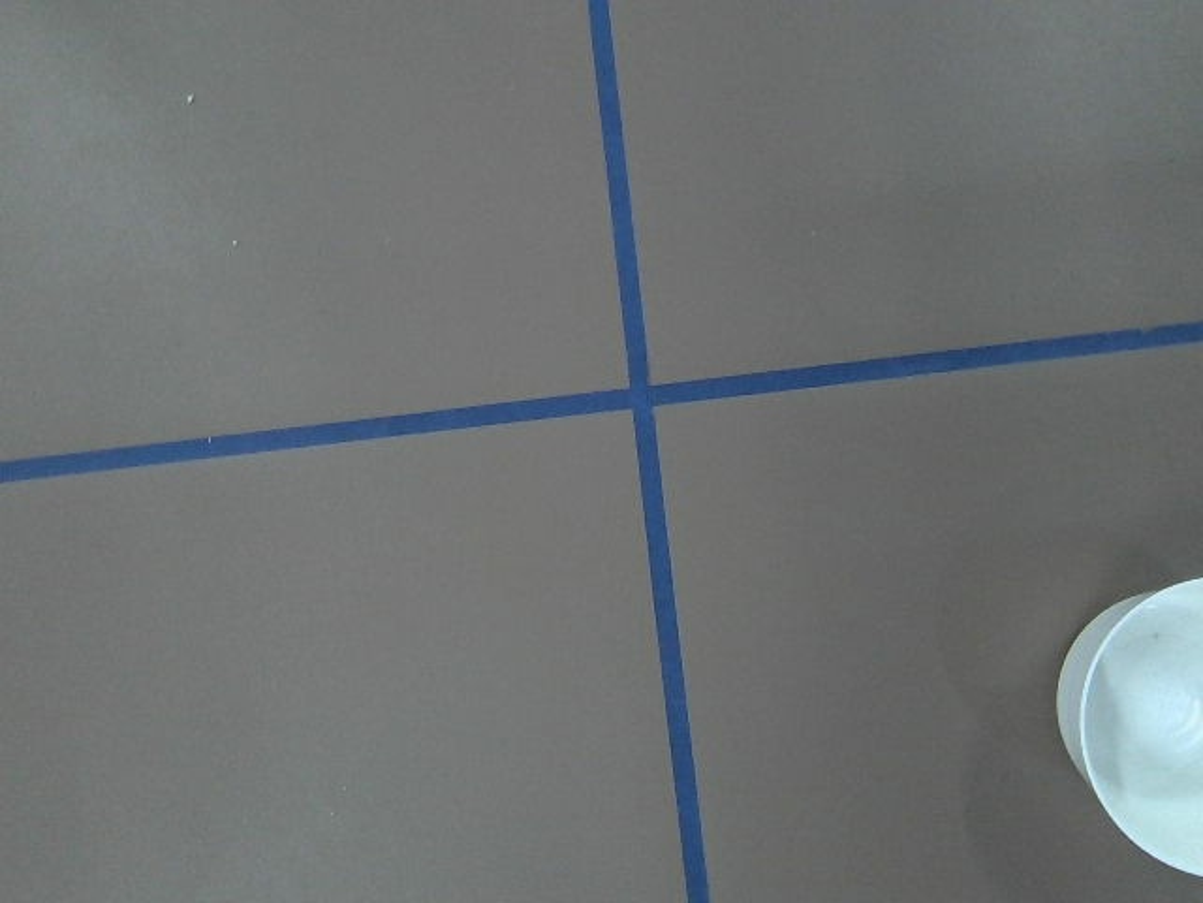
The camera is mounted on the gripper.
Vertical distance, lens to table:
16 inches
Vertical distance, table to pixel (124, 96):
0 inches
